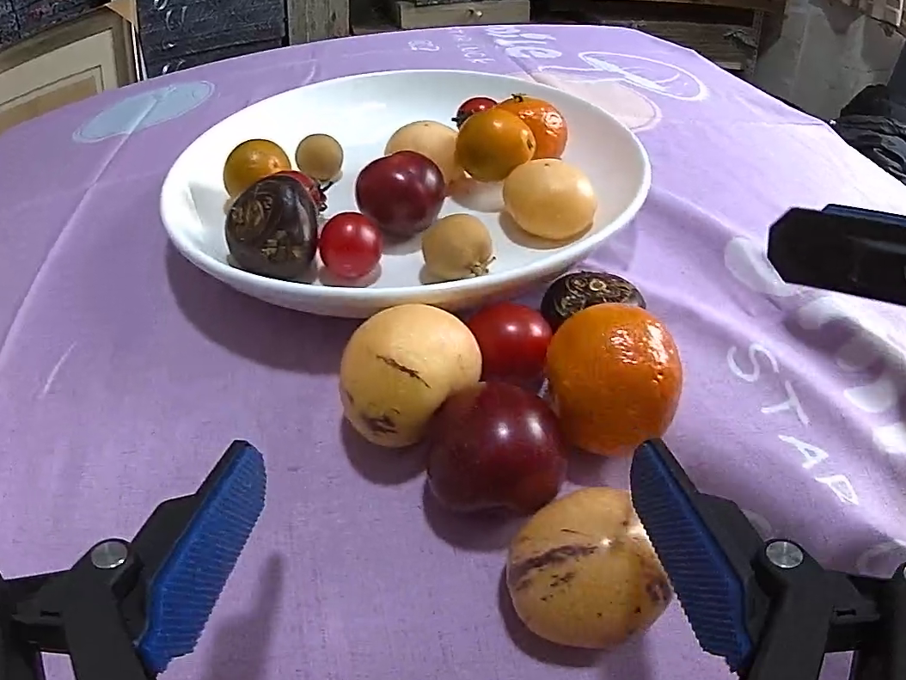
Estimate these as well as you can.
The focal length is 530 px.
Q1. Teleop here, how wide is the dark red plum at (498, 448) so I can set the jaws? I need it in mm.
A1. 38 millimetres

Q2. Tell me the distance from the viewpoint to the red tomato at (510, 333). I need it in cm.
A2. 17.9 centimetres

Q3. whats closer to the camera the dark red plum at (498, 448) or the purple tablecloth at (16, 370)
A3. The dark red plum

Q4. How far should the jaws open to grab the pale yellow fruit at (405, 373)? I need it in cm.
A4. 4.5 centimetres

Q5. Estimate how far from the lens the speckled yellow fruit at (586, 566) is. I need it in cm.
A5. 10.8 centimetres

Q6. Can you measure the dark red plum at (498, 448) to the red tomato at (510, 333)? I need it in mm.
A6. 52 millimetres

